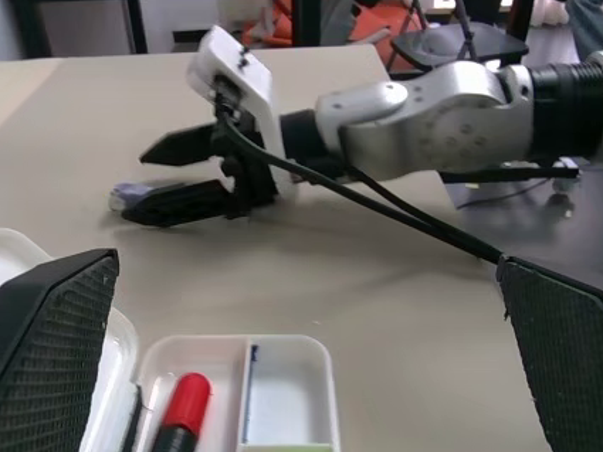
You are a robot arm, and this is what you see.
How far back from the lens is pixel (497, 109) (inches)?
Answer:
roughly 13.4 in
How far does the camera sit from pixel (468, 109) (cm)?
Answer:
roughly 34.1 cm
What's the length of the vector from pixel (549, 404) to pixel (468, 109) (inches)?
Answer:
roughly 11.0 in
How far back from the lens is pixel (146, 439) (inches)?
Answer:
roughly 9.4 in
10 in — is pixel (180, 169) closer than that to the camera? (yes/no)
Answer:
no
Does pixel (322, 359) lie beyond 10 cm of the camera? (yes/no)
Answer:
yes
